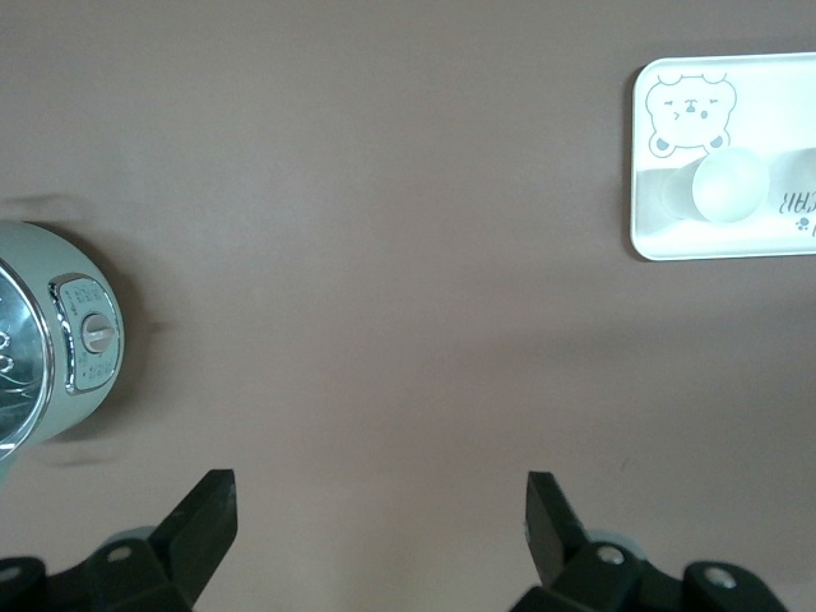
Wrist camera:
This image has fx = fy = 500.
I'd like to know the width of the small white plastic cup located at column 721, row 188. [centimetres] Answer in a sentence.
From the image, the width of the small white plastic cup located at column 721, row 188 is estimated at 6.9 centimetres.
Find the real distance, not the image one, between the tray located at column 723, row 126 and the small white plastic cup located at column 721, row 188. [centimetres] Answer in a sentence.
The real-world distance between the tray located at column 723, row 126 and the small white plastic cup located at column 721, row 188 is approximately 11.2 centimetres.
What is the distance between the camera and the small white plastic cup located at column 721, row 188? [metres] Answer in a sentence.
Measured from the camera, the small white plastic cup located at column 721, row 188 is 0.497 metres away.
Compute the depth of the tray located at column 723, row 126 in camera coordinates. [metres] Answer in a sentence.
The tray located at column 723, row 126 appears at a camera distance of 0.557 metres.
